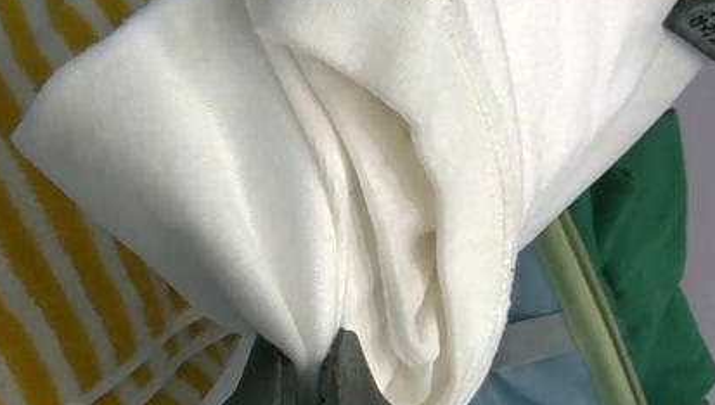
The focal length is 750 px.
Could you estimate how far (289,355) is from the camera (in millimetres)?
121

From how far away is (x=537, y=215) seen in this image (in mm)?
193

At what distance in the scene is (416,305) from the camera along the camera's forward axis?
13.7cm

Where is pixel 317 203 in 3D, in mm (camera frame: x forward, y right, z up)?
(124, -7, 0)

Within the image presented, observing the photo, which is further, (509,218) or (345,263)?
(509,218)

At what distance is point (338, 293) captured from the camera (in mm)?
126

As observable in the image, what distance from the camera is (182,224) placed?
0.12 m

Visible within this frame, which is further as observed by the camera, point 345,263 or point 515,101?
point 515,101

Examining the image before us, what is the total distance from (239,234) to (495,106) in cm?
5.7

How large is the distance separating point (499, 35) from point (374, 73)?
0.04 meters

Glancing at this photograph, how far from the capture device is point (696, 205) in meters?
0.73

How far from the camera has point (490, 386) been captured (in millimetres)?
437

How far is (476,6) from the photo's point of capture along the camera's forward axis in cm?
14.8

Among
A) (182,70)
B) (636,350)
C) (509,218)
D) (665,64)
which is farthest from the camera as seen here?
(636,350)

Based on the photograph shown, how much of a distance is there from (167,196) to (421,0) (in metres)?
0.05

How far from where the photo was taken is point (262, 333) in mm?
123

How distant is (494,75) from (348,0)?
3.7 centimetres

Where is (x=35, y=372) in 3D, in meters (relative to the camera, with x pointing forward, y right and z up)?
(0.221, -0.099, -0.052)

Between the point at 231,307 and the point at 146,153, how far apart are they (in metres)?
0.03

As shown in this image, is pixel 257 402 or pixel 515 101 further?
pixel 515 101

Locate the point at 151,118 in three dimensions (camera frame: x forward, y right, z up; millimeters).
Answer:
(121, -34, 14)

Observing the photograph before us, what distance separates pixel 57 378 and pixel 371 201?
0.15 meters

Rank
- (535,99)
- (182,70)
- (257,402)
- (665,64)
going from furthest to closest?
(665,64) → (535,99) → (182,70) → (257,402)
